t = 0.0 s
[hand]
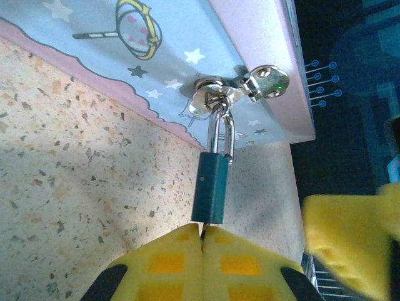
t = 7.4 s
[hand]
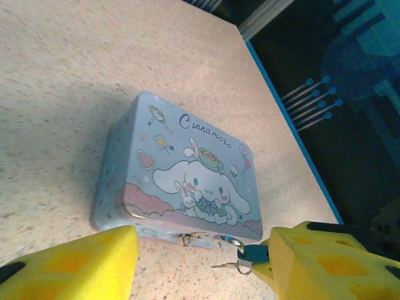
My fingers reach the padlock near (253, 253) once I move 3.3 centimetres to the right, 6.2 centimetres down and 4.5 centimetres forward.
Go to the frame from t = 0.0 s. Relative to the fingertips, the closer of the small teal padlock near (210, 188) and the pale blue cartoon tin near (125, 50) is the small teal padlock.
